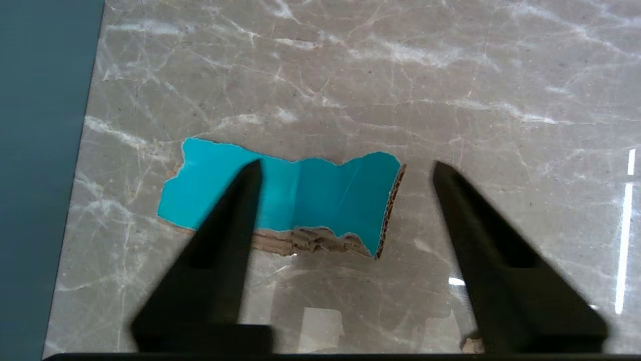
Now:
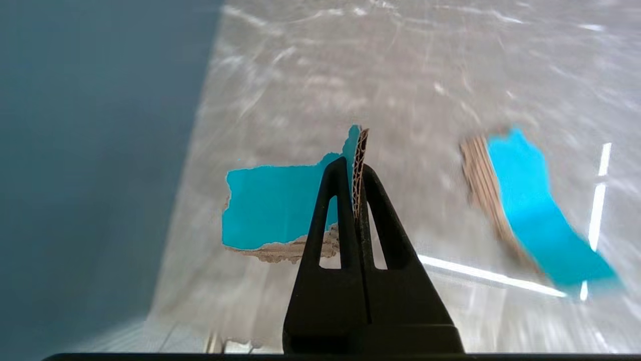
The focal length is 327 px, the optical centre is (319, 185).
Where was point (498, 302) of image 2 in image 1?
out of view
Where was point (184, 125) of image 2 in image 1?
[18, 334]
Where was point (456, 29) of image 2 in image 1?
[445, 137]
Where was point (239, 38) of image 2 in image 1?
[102, 175]
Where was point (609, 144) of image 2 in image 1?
out of view
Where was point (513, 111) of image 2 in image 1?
hidden
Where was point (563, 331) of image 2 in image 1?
out of view
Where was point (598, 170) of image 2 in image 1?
out of view
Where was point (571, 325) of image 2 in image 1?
out of view
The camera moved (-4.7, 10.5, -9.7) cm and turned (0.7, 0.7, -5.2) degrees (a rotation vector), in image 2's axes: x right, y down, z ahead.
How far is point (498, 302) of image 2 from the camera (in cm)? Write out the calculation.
Same point in image 1: out of view, so can't triangulate
Depth ≈ 21.6 cm
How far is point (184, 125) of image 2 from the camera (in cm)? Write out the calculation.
Same point in image 1: (18, 334)
Lens distortion: small
With the camera's turn undone = (18, 334) rotated by (-0.7, -0.7, 5.2) degrees = (-4, 312)
Parallax in x = -4 - 184 = -188 px
Pixels from centre = -4 - 319 = -323 px
Depth = (focal length * move right - pixels from centre * move ahead) / parallax = (327 * (-4.7) - (-323) * (-9.7)) / (-188) = (-1536.9 - 3133.1) / (-188) = -4670 / (-188) = 24.8 cm
